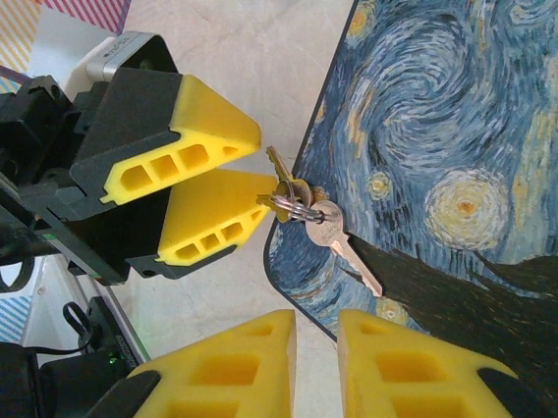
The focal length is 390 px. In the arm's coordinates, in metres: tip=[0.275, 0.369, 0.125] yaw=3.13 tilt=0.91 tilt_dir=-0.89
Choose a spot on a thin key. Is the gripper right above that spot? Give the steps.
Thin key: pixel (326, 234)
Going straight down, the gripper lands at: (391, 313)
Offset right in the image ≈ -0.023 m
Offset up in the image ≈ 0.027 m
Image right, in the arm's axes = (cos(yaw), sin(yaw)) = (cos(3.13), sin(3.13)) = (-1.000, 0.012)
Image up, in the arm's axes = (-sin(yaw), cos(yaw)) = (-0.012, -1.000)
Move = offset right × image right + offset up × image up = -0.023 × (-1.000, 0.012) + 0.027 × (-0.012, -1.000) = (0.023, -0.027) m
Target = tip + move = (0.275, 0.369) + (0.023, -0.027) = (0.298, 0.342) m
Distance to move = √(0.023² + (-0.027)²) = 0.035 m
Lined up (within 0.02 m)? 0.035 ≥ 0.02, so no
